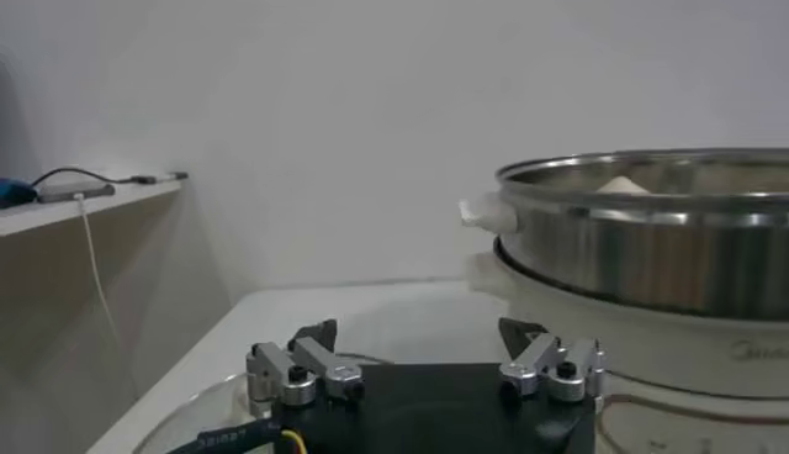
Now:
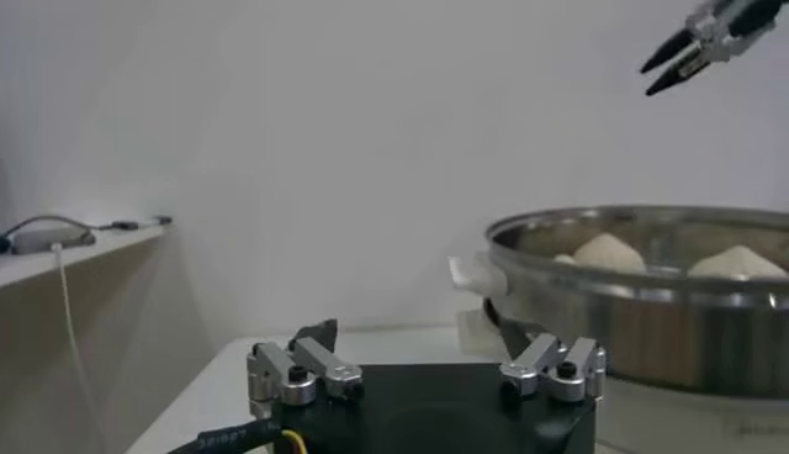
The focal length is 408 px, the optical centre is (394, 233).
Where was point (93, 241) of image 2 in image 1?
[113, 192]
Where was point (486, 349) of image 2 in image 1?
[494, 285]
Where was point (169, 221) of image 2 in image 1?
[185, 176]
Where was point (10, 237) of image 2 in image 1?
[36, 187]
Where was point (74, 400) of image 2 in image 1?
[104, 349]
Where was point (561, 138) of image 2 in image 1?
[580, 86]
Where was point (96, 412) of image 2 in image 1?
[125, 361]
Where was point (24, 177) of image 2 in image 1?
[44, 133]
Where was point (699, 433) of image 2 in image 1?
[707, 357]
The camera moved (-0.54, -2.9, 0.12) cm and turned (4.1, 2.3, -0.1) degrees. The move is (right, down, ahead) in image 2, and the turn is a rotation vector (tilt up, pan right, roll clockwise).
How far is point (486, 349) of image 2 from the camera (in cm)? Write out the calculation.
Match in image 1: (494, 285)
Lens distortion: small
Corrected for the turn = (494, 285) rotated by (-4.1, -2.3, 0.1) degrees = (478, 315)
Parallax in y = 315 - 349 = -34 px
Pixels from centre = 315 - 233 = 82 px
Depth = (focal length * move down - pixels from centre * move ahead) / parallax = (408 * (-2.9) - 82 * 0.12) / (-34) = (-1183.2 - 9.84) / (-34) = -1193.04 / (-34) = 35.1 cm
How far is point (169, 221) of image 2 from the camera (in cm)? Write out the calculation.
Match in image 1: (185, 176)
Lens distortion: small
Corrected for the turn = (185, 176) rotated by (-4.1, -2.3, 0.1) degrees = (166, 204)
Parallax in y = 204 - 221 = -17 px
Pixels from centre = 204 - 233 = -29 px
Depth = (focal length * move down - pixels from centre * move ahead) / parallax = (408 * (-2.9) - (-29) * 0.12) / (-17) = (-1183.2 - (-3.48)) / (-17) = -1179.72 / (-17) = 69.4 cm
